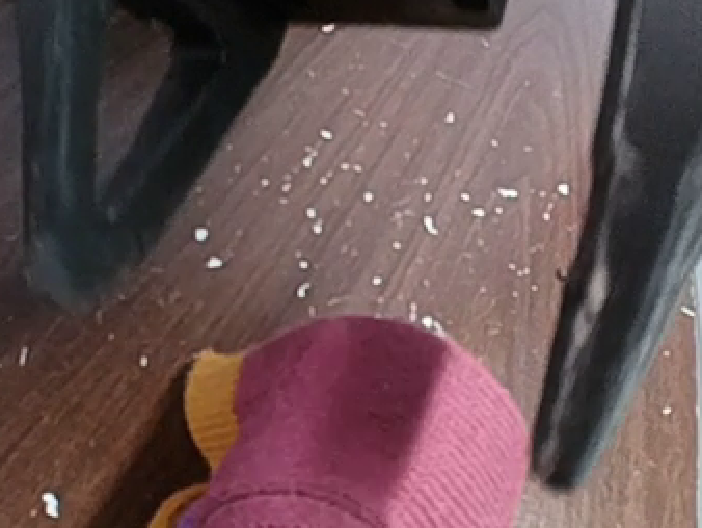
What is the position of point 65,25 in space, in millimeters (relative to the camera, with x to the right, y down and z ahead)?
(-43, -36, 96)

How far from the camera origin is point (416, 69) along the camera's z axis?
28.5cm

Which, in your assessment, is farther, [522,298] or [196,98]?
[522,298]

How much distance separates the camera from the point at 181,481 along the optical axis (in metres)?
0.13

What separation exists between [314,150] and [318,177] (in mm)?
12

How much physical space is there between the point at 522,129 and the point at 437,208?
0.281ft

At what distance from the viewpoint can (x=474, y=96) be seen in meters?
0.29

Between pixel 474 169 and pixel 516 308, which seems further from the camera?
pixel 474 169

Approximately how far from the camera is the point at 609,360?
62 mm

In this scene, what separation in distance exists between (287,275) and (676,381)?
0.14 meters

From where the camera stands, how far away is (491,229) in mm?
230

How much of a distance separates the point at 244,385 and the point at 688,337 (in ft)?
0.60

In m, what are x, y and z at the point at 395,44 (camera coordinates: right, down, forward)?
(0.020, -0.095, 0.294)

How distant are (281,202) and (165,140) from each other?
0.08 meters

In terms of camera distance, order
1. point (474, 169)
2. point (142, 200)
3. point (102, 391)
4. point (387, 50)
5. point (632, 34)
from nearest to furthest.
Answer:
point (632, 34), point (142, 200), point (102, 391), point (474, 169), point (387, 50)

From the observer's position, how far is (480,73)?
306 millimetres

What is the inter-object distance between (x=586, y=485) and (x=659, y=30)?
5.74 inches

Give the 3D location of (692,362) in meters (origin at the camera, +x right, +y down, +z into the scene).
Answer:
(0.122, 0.035, 0.228)

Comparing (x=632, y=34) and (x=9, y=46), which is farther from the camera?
(x=9, y=46)

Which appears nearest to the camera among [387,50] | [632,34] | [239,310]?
[632,34]

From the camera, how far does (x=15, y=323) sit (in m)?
0.14

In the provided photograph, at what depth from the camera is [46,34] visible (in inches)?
3.78

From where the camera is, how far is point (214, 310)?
0.17 m
